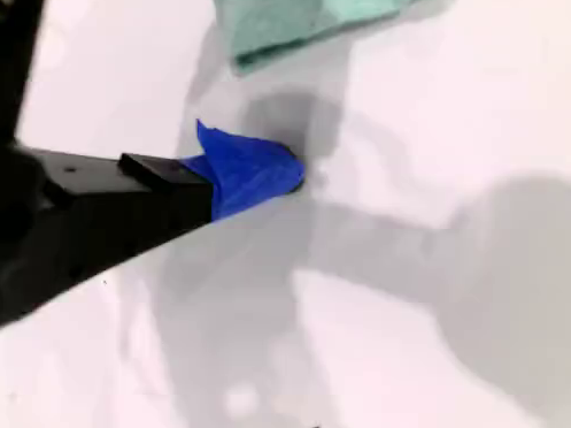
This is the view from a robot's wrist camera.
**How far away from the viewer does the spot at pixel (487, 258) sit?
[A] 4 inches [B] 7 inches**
[A]

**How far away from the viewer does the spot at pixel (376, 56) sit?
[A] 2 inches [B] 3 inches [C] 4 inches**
[C]

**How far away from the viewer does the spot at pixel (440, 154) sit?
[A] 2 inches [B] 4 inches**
[B]

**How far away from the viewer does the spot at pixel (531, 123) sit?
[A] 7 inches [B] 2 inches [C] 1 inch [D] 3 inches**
[D]

